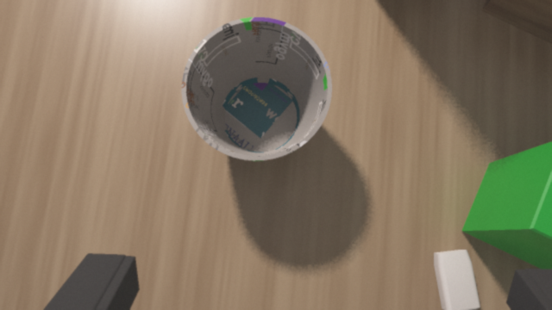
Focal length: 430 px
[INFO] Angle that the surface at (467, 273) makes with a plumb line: 88 degrees
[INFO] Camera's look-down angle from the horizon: 79 degrees
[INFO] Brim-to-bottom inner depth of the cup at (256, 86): 48 mm
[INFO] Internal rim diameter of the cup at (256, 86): 61 mm
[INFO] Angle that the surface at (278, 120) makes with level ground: 0 degrees
